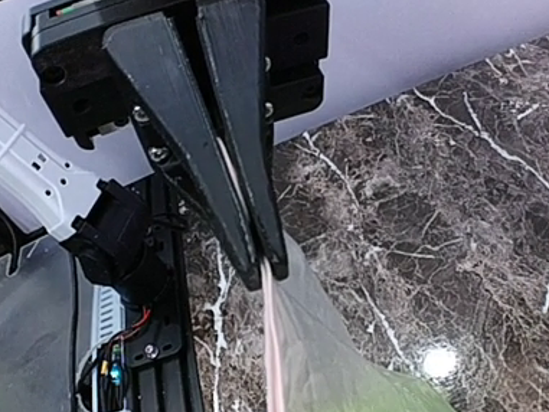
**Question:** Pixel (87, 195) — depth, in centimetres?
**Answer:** Estimated at 44.2 centimetres.

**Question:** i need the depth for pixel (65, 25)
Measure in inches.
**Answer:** Estimated at 5.1 inches.

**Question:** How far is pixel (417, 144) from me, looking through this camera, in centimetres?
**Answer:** I'd estimate 56.7 centimetres.

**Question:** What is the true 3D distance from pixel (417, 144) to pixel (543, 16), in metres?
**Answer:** About 0.340 metres.

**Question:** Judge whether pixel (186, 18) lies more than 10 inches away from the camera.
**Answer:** No

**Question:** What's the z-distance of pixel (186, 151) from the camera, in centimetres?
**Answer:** Roughly 12.4 centimetres.

